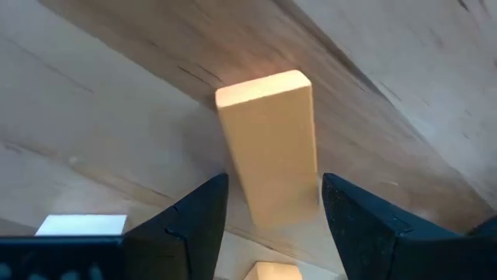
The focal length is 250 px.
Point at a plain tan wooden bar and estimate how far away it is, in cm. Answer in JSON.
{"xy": [265, 104], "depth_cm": 7.6}
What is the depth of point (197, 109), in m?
0.089
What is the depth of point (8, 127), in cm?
8.2
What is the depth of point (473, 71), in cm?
9.7
